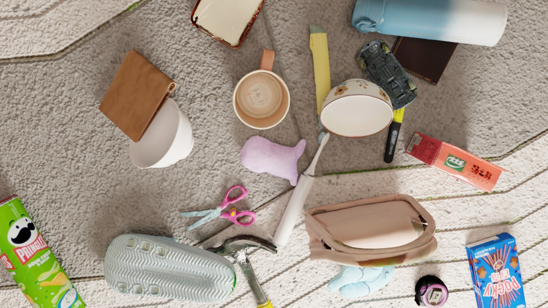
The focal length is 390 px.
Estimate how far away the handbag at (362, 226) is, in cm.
60.0
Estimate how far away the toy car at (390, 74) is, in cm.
64.3
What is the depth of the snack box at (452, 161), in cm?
64.0
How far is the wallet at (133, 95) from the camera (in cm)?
61.6
